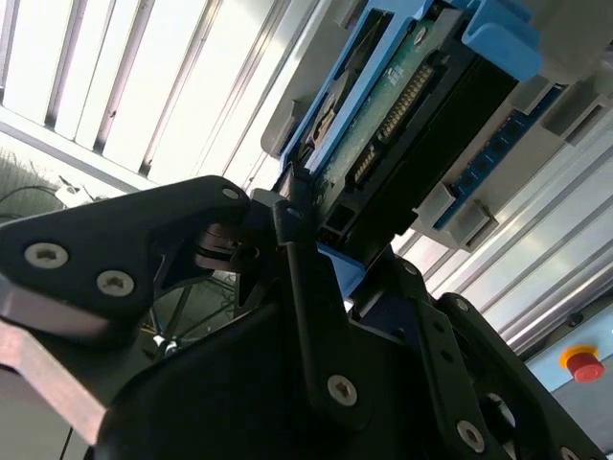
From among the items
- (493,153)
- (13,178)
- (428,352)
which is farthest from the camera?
(13,178)

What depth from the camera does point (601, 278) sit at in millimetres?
375

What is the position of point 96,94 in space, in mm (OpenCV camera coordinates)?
(-163, -105, 295)

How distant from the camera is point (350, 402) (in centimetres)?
6.4

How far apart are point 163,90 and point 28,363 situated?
270mm

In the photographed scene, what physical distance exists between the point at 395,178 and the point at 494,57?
3.9cm

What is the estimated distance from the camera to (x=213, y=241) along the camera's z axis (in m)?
0.11

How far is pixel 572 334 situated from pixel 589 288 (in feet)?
0.17

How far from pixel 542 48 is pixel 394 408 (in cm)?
14.0

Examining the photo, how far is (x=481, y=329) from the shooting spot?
110 millimetres

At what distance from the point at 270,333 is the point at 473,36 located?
0.08 metres

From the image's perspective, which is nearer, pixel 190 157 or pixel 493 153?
pixel 493 153

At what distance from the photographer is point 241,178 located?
33.0cm

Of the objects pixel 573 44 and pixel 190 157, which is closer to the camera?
pixel 573 44

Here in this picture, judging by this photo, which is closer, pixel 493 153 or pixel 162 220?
pixel 162 220

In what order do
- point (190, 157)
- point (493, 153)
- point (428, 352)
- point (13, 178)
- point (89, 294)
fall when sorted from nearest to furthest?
point (89, 294), point (428, 352), point (493, 153), point (190, 157), point (13, 178)

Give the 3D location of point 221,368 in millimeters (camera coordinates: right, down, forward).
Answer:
(-14, 24, 66)

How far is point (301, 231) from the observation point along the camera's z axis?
0.11 meters

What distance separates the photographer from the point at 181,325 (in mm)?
1323

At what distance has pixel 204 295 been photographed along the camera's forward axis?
1449 mm

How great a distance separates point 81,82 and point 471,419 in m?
0.33

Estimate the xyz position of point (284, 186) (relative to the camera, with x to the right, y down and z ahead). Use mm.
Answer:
(-8, -17, 153)

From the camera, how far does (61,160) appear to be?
321mm
